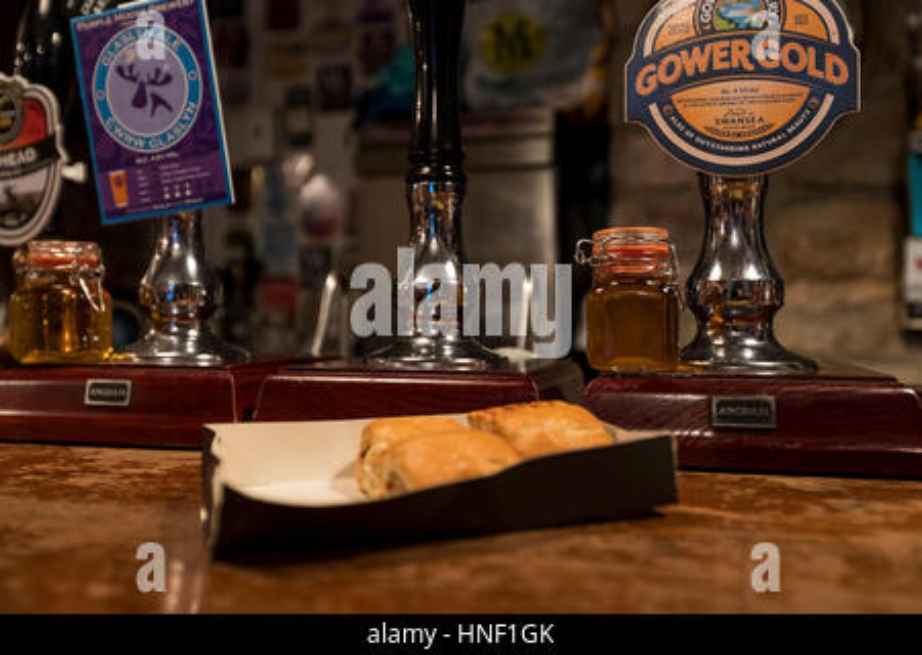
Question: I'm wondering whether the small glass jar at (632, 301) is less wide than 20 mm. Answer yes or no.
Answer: No.

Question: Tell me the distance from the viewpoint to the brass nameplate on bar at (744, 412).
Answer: Approximately 658 mm.

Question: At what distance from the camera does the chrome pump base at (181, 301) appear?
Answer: Approximately 815 mm.

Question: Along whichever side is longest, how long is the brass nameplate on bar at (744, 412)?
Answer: Approximately 35 mm.

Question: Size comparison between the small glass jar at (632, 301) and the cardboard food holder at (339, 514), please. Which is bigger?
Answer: The cardboard food holder.

